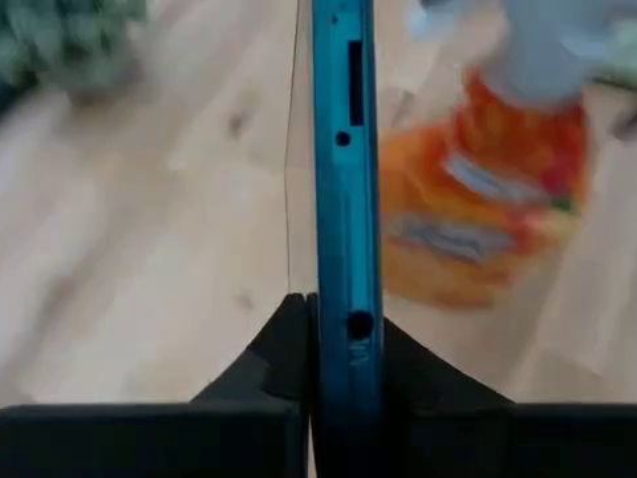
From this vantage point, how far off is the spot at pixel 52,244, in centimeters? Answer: 36.9
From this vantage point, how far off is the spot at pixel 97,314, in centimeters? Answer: 34.5
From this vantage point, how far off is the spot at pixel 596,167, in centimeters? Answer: 39.9
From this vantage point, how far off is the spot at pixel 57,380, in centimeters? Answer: 32.3
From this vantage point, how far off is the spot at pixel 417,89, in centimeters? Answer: 43.6
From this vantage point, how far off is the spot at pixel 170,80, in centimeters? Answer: 44.3
